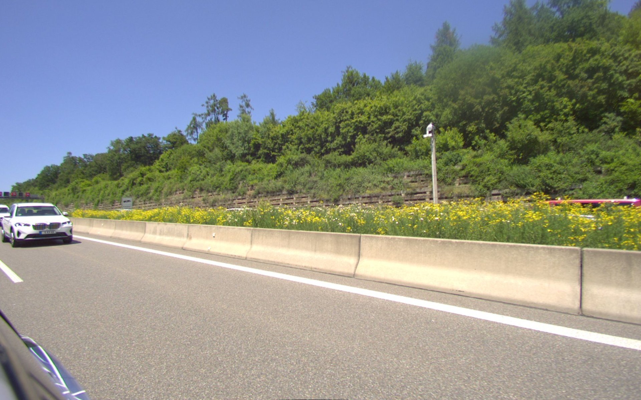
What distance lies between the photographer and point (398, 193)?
1237 inches

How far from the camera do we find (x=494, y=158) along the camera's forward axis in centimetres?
2736

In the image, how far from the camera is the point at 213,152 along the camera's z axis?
61590 millimetres

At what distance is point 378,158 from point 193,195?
36.7 m

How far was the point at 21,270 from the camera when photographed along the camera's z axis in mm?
7948

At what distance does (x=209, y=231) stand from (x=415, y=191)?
77.2ft

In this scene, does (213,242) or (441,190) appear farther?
(441,190)

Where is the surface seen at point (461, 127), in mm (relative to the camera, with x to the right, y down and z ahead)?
(14489, -6835, 32983)

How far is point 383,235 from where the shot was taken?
6458mm

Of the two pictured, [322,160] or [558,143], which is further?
[322,160]

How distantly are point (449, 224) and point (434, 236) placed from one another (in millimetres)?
352

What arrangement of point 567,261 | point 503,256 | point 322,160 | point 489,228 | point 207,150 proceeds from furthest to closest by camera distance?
point 207,150
point 322,160
point 489,228
point 503,256
point 567,261

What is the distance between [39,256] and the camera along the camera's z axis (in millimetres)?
10350

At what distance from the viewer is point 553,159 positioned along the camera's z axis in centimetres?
2434

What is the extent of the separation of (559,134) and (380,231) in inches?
970

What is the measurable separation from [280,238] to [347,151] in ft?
116

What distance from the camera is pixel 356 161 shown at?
121ft

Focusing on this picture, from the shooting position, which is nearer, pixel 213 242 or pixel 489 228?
pixel 489 228

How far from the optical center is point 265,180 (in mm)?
45350

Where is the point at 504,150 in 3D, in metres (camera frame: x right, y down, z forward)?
(15.03, -3.76, 26.55)

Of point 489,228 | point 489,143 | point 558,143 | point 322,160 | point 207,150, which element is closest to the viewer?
point 489,228

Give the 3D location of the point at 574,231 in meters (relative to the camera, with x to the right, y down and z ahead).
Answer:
(3.89, 0.48, 5.00)

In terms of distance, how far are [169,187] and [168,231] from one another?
56.9 meters
